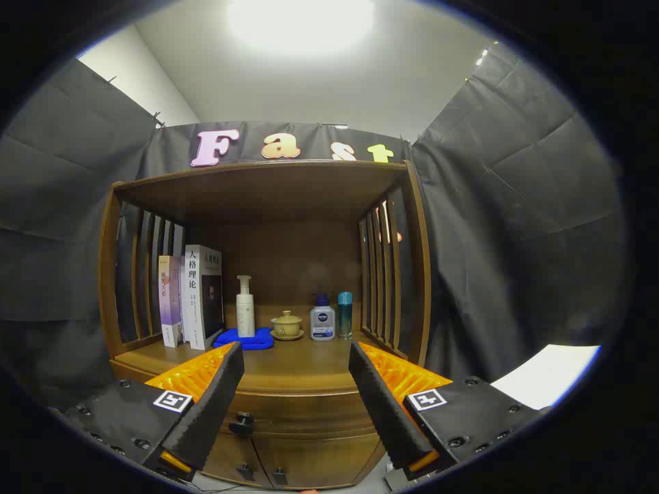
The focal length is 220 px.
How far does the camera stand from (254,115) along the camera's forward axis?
202.4 centimetres

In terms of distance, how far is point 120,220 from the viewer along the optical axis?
2.297 feet

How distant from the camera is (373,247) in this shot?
55.7 cm

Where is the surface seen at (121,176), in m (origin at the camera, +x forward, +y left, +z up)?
(0.713, 1.034, 0.440)

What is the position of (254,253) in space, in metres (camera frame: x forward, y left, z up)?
(0.630, 0.218, -0.021)

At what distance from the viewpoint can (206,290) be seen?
1.482ft

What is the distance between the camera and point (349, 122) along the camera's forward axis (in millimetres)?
2087

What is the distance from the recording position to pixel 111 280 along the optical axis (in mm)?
254

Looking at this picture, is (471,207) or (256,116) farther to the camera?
(256,116)

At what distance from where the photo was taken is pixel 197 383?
76 mm

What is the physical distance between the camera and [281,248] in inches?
25.26

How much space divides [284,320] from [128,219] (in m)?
0.920

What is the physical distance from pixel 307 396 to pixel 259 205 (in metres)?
0.444

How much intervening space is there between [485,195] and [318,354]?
1041 mm

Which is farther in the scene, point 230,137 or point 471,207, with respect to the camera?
point 230,137

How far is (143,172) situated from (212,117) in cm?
168.8

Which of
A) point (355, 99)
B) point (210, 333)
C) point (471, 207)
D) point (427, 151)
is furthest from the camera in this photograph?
point (355, 99)
